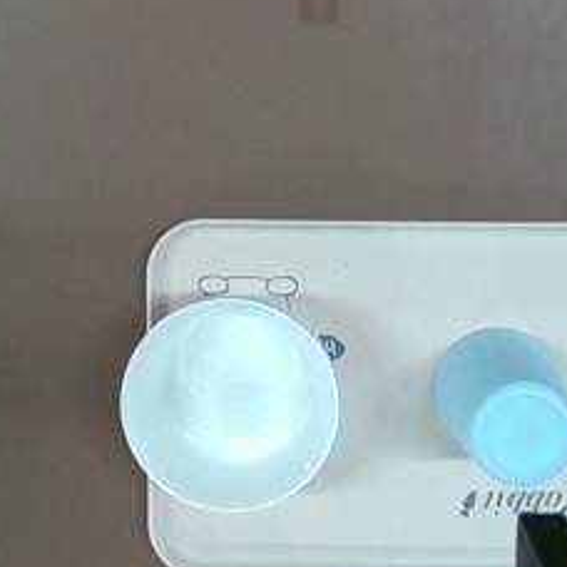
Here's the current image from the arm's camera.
1. please estimate depth for the light blue cup
Options: 5.1 inches | 10.0 inches | 19.5 inches
19.5 inches
2. Set the gripper width for the light blue cup: how wide is it?
Options: 1.4 inches | 2.5 inches
2.5 inches
